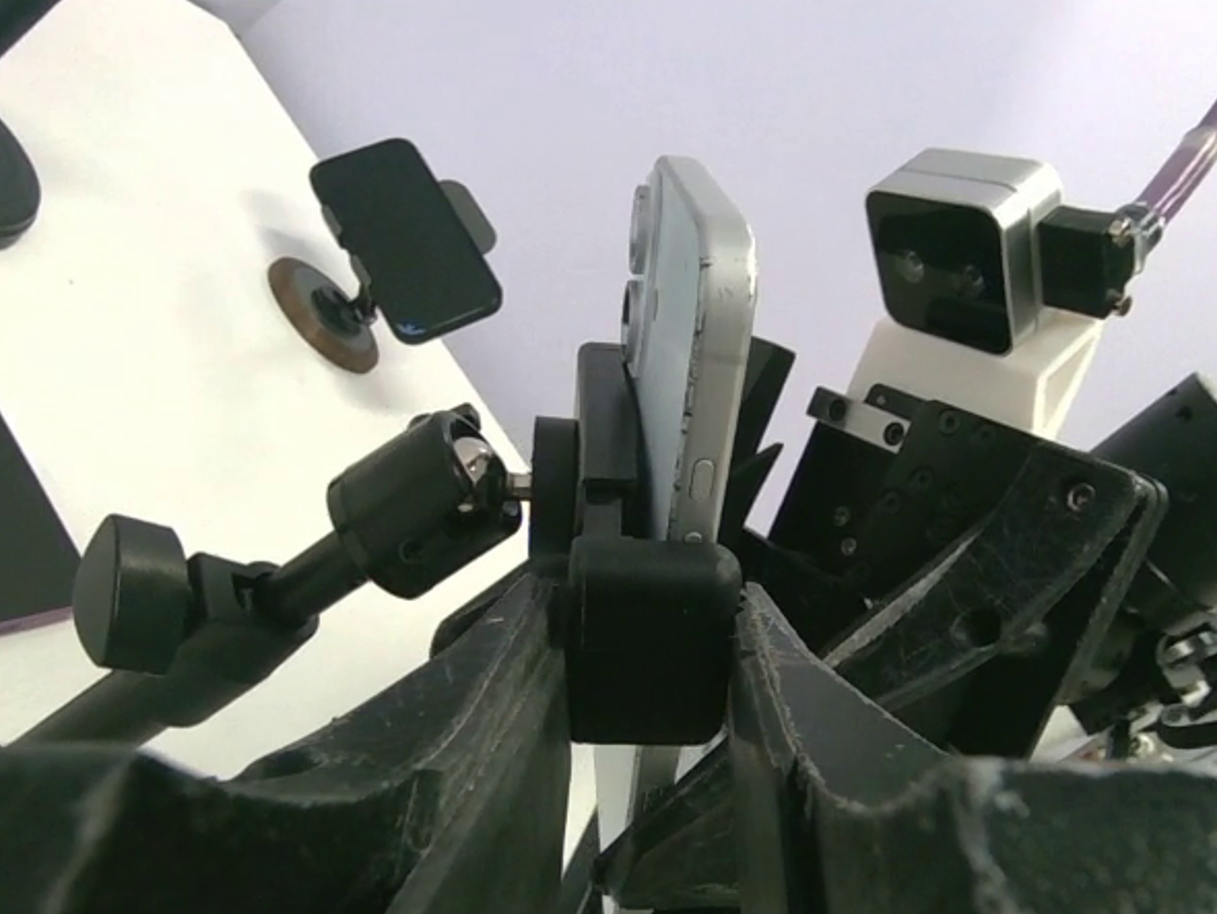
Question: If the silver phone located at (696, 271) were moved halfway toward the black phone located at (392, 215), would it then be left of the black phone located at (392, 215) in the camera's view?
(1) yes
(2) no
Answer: 2

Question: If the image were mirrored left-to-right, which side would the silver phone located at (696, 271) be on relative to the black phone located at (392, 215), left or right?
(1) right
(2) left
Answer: 2

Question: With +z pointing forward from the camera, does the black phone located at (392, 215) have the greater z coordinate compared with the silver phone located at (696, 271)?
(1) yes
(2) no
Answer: 1

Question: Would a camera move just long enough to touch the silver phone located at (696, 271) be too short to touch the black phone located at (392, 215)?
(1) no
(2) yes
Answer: 2

